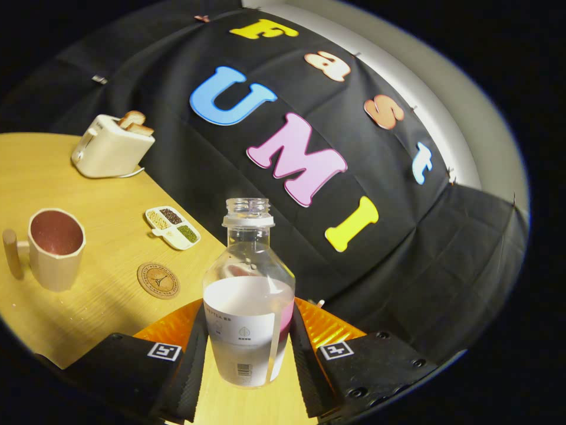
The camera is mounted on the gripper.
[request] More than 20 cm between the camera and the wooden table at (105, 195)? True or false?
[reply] True.
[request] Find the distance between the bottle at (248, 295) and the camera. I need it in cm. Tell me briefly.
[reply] The estimated depth of the bottle at (248, 295) from the camera is 9.4 cm.
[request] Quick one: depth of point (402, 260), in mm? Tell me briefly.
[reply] Measured from the camera, point (402, 260) is 889 mm away.
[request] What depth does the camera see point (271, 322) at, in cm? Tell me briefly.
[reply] Point (271, 322) appears at a camera distance of 9.4 cm.
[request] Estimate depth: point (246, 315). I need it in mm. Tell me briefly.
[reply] The camera sees point (246, 315) at a depth of 89 mm.
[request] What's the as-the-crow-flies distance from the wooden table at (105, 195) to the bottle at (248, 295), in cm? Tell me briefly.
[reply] Between the wooden table at (105, 195) and the bottle at (248, 295), the distance is 50.2 cm.
